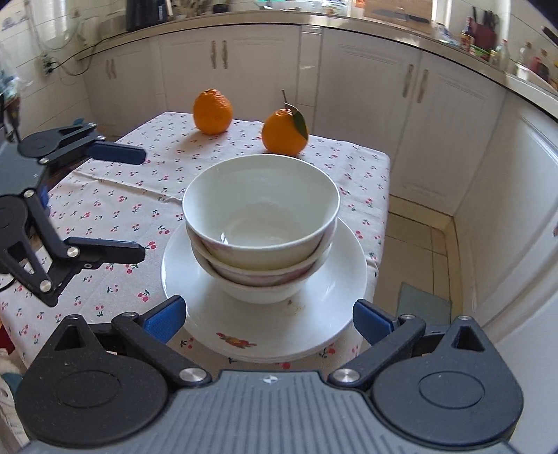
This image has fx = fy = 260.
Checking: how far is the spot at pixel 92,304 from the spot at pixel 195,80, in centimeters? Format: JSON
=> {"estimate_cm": 123.6}
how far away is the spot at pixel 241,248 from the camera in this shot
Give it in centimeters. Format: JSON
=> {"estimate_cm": 14.5}
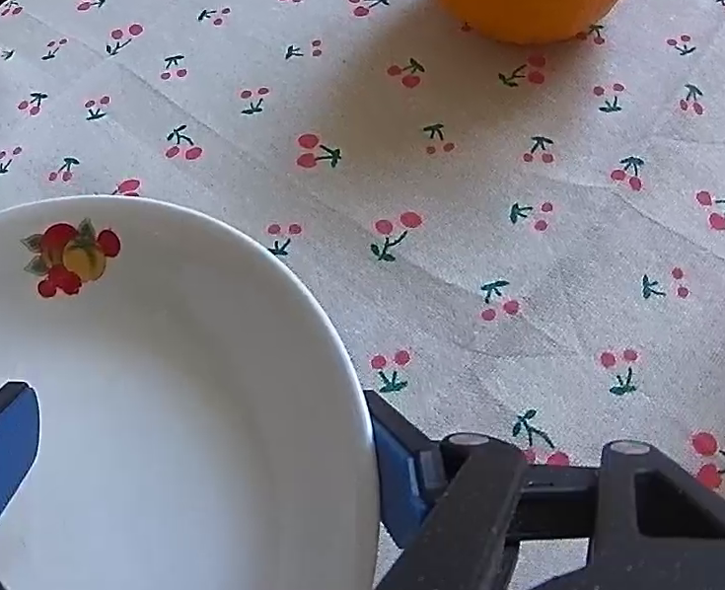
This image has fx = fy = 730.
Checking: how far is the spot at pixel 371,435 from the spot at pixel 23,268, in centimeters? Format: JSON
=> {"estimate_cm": 10.3}
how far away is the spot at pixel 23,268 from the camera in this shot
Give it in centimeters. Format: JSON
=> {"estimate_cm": 17.1}
